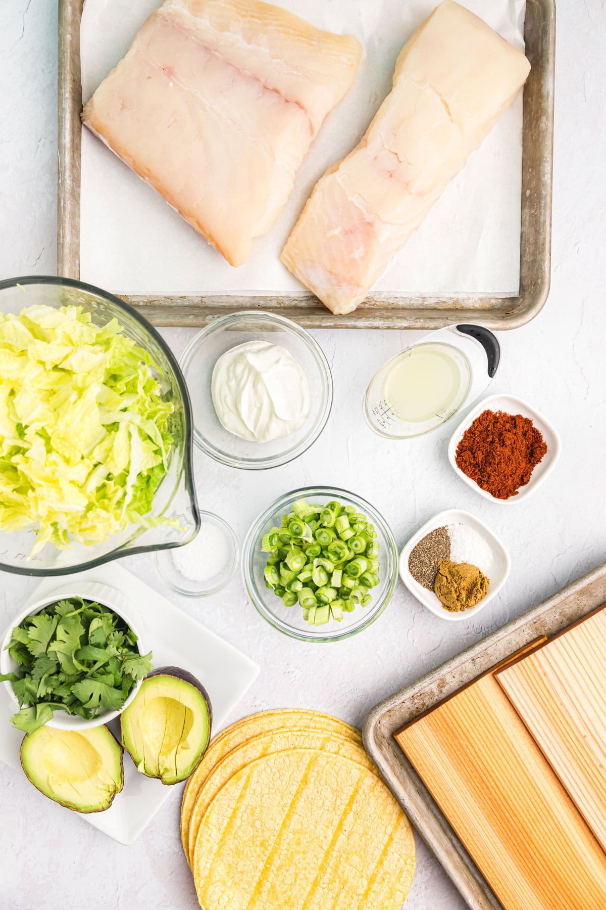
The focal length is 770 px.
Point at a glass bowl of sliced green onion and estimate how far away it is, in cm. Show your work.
Location: (320, 563)
Opposite edges: (245, 540), (394, 587)
Apparent span = √((394 - 245)² + (587 - 540)²) = 156 px
Real span ≈ 10.1 cm
Distance = focal length × real span / apparent span = 770 × 10.1 / 156 = 49.9 cm
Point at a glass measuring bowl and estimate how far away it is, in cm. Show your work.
Location: (431, 381)
Opposite edges: (369, 425), (494, 337)
Apparent span = √((494 - 369)² + (425 - 337)²) = 153 px
Real span ≈ 10.3 cm
Distance = focal length × real span / apparent span = 770 × 10.3 / 153 = 51.8 cm
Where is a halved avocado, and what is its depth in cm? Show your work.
Location: (167, 724)
Opposite edges: (162, 782), (175, 667)
Apparent span = √((175 - 162)² + (782 - 667)²) = 116 px
Real span ≈ 7.4 cm
Distance = focal length × real span / apparent span = 770 × 7.4 / 116 = 49.1 cm
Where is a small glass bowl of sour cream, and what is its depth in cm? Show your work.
Location: (202, 389)
Opposite edges: (244, 310), (267, 467)
Apparent span = √((267 - 244)² + (467 - 310)²) = 159 px
Real span ≈ 10.4 cm
Distance = focal length × real span / apparent span = 770 × 10.4 / 159 = 50.4 cm
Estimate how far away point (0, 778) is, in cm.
52.9
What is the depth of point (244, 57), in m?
0.485
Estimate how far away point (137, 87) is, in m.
0.476
